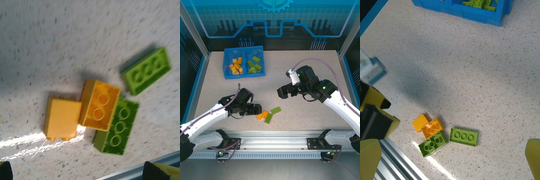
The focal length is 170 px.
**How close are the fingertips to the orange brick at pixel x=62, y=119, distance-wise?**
About 0.082 metres.

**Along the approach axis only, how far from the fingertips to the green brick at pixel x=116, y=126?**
Around 0.095 metres to go.

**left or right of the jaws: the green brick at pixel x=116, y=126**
It's right for the green brick at pixel x=116, y=126.

